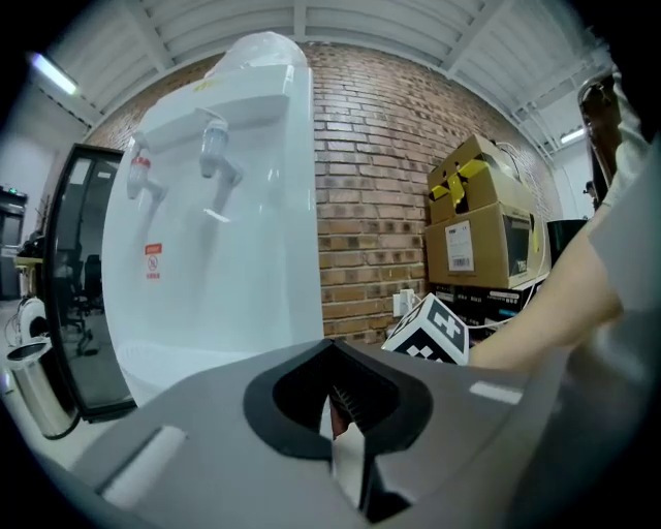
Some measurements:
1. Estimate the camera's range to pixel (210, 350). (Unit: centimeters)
About 13.1 cm
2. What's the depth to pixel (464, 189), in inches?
About 14.5 in
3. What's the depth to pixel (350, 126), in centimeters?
About 57.4 cm
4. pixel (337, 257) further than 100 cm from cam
No
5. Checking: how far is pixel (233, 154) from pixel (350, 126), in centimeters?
About 69.2 cm
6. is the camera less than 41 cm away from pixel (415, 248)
No
